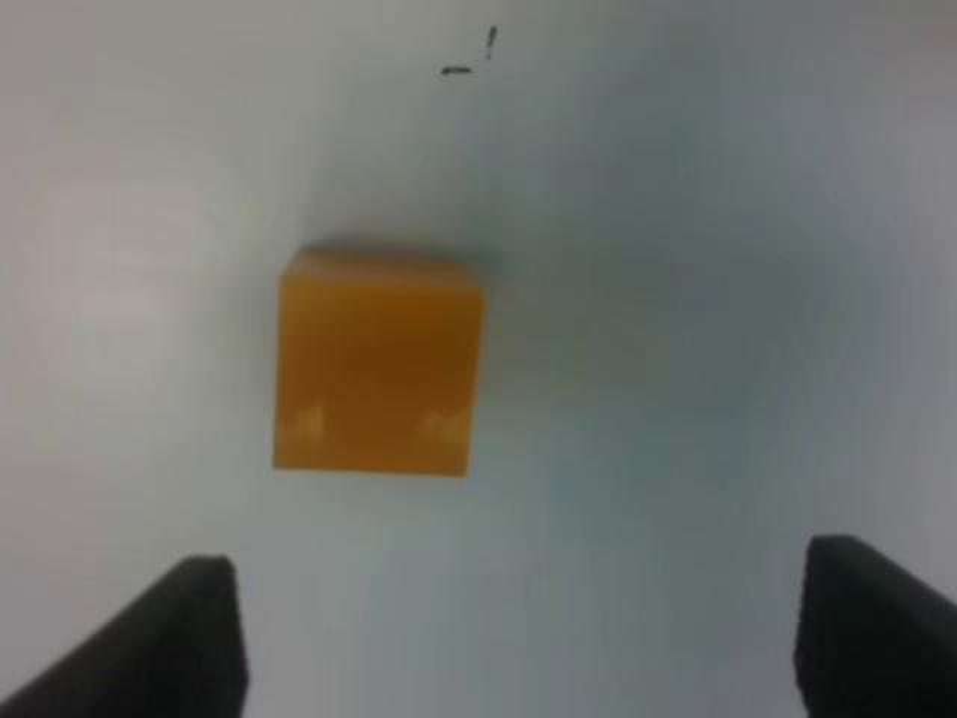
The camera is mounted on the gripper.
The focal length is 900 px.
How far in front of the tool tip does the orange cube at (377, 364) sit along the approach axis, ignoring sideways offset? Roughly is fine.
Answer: 6 centimetres.
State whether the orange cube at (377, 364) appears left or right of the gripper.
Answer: Left.
